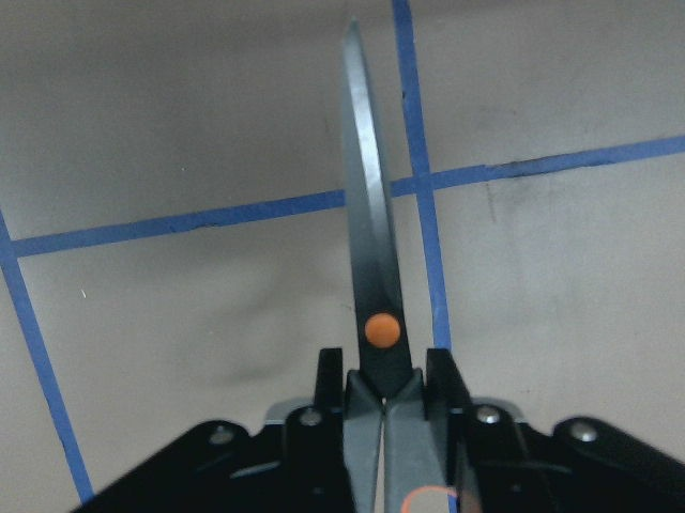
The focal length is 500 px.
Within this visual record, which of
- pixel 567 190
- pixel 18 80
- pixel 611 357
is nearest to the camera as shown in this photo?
pixel 18 80

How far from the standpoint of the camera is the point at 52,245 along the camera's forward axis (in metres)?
0.28

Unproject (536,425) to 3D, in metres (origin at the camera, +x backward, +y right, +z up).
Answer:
(-0.337, 0.125, -0.115)

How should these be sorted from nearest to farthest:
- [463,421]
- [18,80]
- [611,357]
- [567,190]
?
[463,421] → [18,80] → [567,190] → [611,357]

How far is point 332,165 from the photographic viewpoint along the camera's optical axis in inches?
11.19

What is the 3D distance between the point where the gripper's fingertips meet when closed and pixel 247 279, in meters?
0.16

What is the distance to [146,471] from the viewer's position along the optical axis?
0.309 ft

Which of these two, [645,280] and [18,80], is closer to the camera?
[18,80]

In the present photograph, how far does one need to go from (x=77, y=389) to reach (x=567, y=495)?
0.29 metres

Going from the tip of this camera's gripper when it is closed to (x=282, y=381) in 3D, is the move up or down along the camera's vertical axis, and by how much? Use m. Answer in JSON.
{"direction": "down", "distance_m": 0.040}

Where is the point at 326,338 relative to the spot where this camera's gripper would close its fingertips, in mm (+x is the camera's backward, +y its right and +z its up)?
(-150, -27, -13)

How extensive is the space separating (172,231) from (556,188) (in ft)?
0.74

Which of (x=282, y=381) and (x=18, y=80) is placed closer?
(x=18, y=80)

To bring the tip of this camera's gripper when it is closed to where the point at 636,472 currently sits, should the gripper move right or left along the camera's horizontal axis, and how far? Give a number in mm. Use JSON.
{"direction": "right", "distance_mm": 40}

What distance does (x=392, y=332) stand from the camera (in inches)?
5.98

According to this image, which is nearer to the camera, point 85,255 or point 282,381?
point 85,255

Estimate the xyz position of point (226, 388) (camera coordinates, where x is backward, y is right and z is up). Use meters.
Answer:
(-0.311, -0.078, -0.083)

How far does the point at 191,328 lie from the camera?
300 millimetres

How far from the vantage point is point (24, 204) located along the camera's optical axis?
275mm

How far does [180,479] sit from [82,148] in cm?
23.4

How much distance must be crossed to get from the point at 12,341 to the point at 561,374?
340 mm

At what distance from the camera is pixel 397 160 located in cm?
28.7

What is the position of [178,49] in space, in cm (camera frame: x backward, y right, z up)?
(-26.3, -9.1, 10.8)

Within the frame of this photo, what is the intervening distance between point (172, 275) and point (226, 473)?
209 millimetres

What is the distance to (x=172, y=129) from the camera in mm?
272

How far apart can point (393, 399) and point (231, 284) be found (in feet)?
0.55

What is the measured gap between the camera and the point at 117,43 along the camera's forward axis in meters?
0.26
